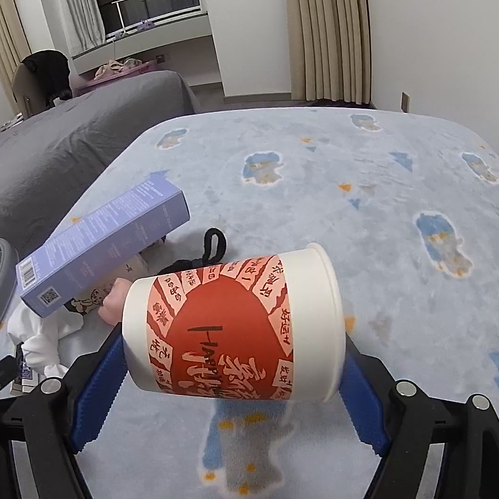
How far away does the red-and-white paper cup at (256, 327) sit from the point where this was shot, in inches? The distance from the camera to the red-and-white paper cup at (256, 327) is 4 in.
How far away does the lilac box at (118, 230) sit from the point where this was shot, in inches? The distance from the camera to the lilac box at (118, 230) is 8 in.
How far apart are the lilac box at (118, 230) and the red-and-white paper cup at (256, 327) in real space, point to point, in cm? Taking depth into account, the lilac box at (118, 230) and the red-and-white paper cup at (256, 327) are 15 cm apart.
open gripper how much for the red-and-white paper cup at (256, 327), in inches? The estimated width of the red-and-white paper cup at (256, 327) is 2 in.
